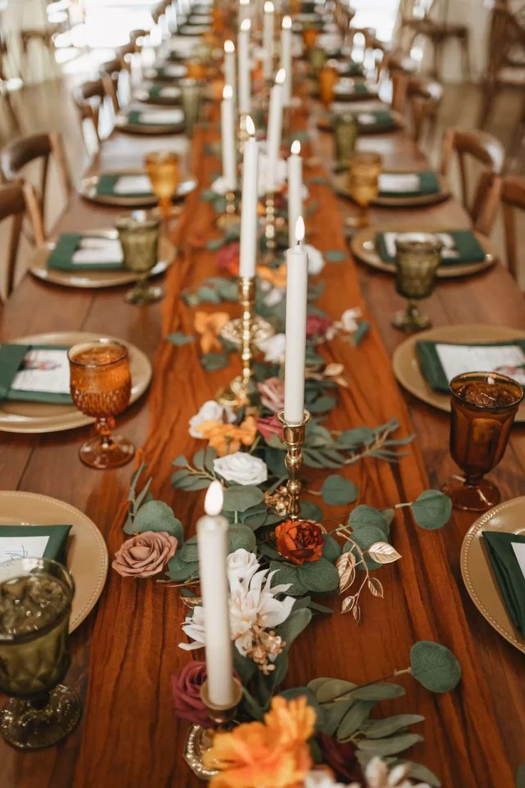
distance from the white taper candle at (215, 597) to the beige dinner plate at (443, 271) (metres):
1.25
distance from the amber glass goblet at (103, 399) to the spot at (148, 338) (metres):
0.39
direct distance the dark green cloth napkin at (461, 243)–the gold candlestick holder at (245, 341) (metres):
0.75
lens-to-gold candlestick holder at (245, 341) distance (metres):
1.73
